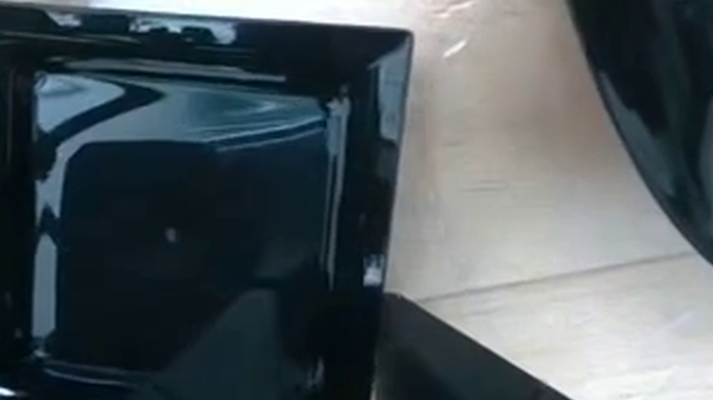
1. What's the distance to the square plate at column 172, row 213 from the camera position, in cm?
10.6 cm
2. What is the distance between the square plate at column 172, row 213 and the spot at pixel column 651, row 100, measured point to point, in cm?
6.3 cm
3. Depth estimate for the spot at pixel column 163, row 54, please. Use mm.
95 mm
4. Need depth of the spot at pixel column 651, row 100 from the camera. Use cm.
8.7 cm
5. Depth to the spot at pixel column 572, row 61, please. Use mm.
104 mm
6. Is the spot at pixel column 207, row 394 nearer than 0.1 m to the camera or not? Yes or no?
Yes
